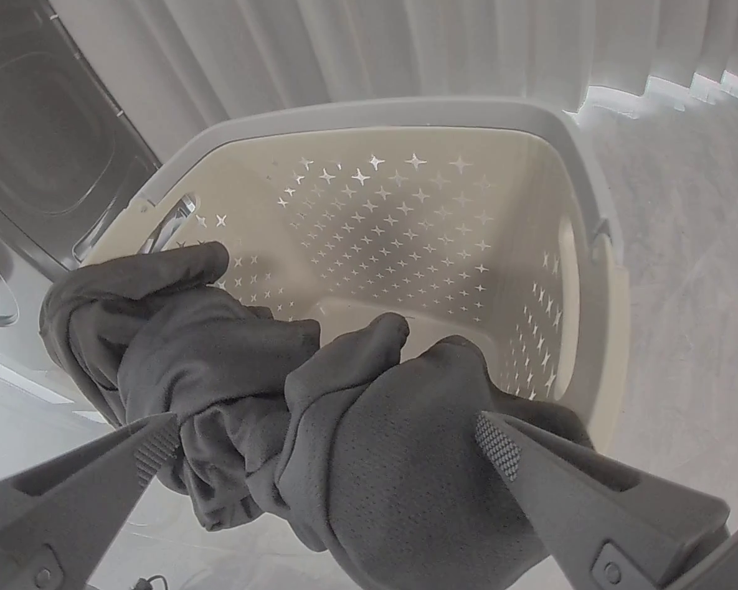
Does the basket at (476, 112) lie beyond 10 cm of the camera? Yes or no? Yes.
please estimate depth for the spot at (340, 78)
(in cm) The depth is 55 cm.
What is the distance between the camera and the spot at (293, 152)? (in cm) About 30 cm.
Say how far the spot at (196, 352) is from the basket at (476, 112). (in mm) I get 250 mm.
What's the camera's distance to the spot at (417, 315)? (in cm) 49 cm or so.
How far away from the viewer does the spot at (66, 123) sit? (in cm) Maybe 35 cm.
